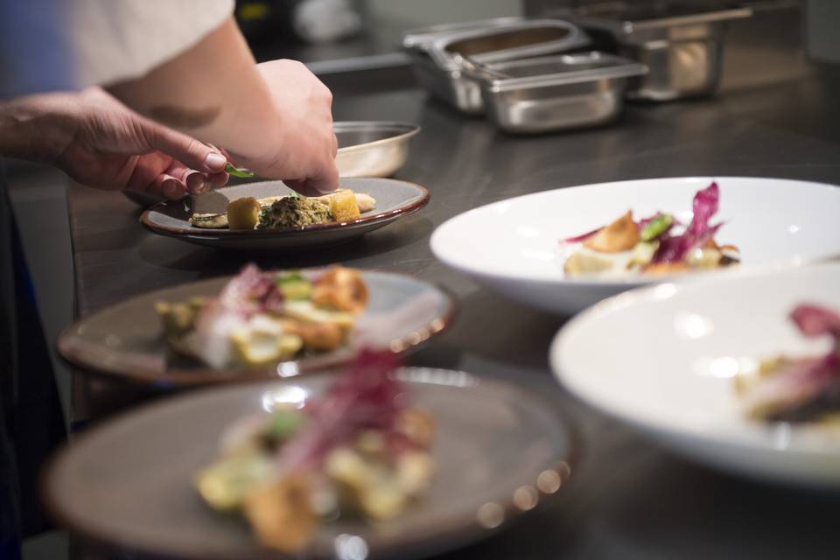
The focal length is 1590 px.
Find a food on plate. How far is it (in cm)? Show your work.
Location: (325, 458)
Edges: (207, 503), (430, 416)
Size in pixels = √((430 - 207)² + (503 - 416)²) = 239 px
True size ≈ 12.9 cm
Depth = focal length × true size / size in pixels = 1590 × 12.9 / 239 = 85.8 cm
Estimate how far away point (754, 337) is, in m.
0.974
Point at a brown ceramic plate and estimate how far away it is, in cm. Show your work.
Location: (156, 365)
Edges: (61, 351), (453, 312)
Size in pixels = √((453 - 61)² + (351 - 312)²) = 394 px
True size ≈ 25.8 cm
Depth = focal length × true size / size in pixels = 1590 × 25.8 / 394 = 104.1 cm
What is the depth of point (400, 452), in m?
0.857
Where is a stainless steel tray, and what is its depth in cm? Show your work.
Location: (556, 91)
Edges: (484, 96), (647, 72)
Size in pixels = √((647 - 484)² + (96 - 72)²) = 165 px
True size ≈ 18.7 cm
Depth = focal length × true size / size in pixels = 1590 × 18.7 / 165 = 180.2 cm
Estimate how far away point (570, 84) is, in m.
1.789
